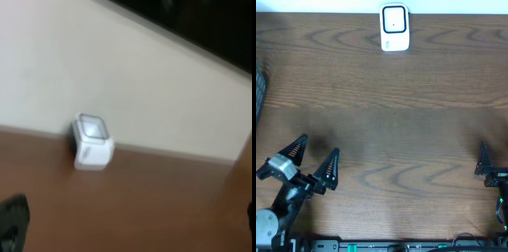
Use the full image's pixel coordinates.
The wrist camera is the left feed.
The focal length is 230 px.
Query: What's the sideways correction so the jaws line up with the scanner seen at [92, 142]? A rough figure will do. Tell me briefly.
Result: Measured left/right from the fingertips, the scanner seen at [92, 142] sits 10 cm left.
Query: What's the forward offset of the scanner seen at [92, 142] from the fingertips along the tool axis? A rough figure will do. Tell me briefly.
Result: To be level with the scanner seen at [92, 142], the gripper must still advance 38 cm.
